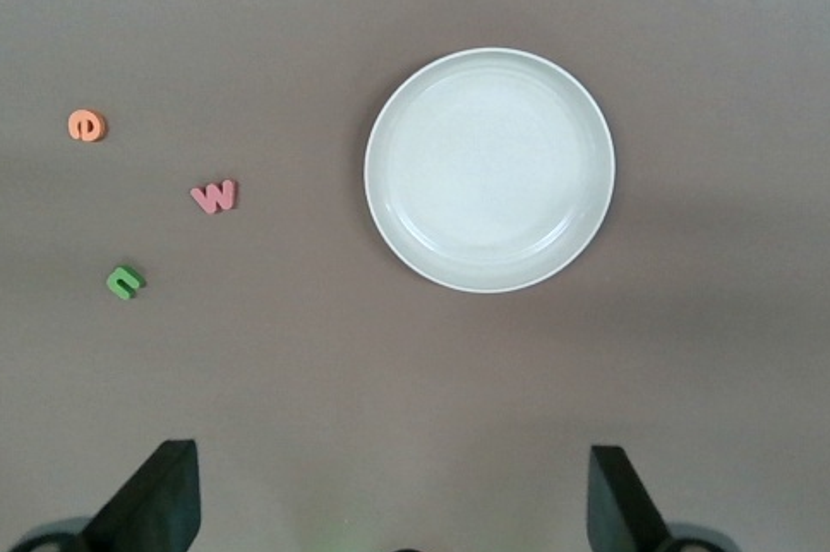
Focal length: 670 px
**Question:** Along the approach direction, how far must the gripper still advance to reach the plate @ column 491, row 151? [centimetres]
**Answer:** 38.5

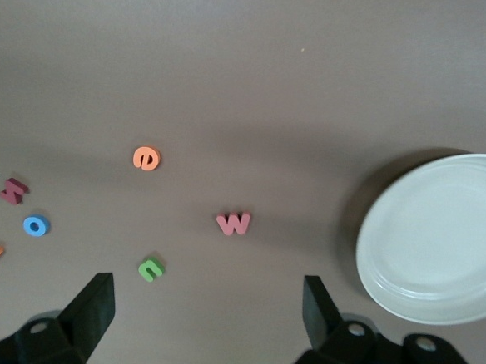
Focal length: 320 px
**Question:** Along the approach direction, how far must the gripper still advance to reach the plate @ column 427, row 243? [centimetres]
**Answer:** 17.6

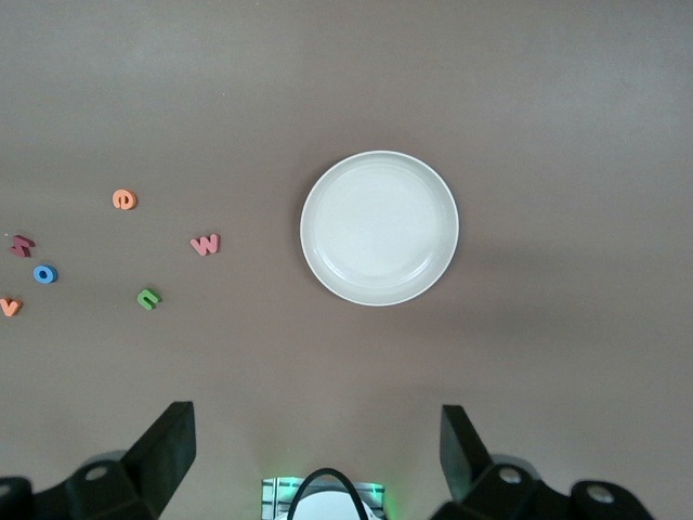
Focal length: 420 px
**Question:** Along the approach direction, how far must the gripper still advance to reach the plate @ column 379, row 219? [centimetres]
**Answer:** 38.5

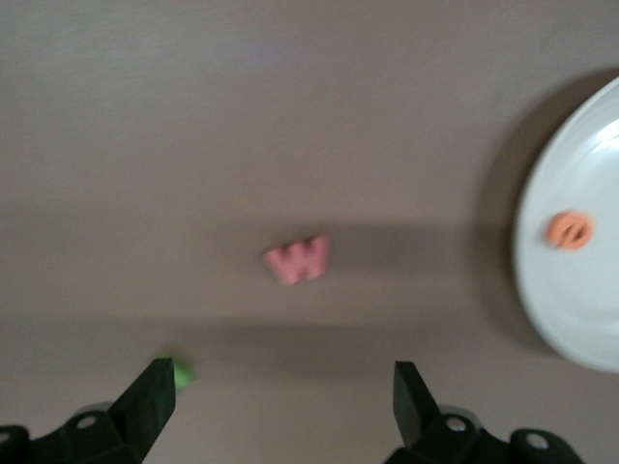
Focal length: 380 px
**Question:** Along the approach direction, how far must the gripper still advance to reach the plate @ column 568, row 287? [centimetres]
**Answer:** 8.4

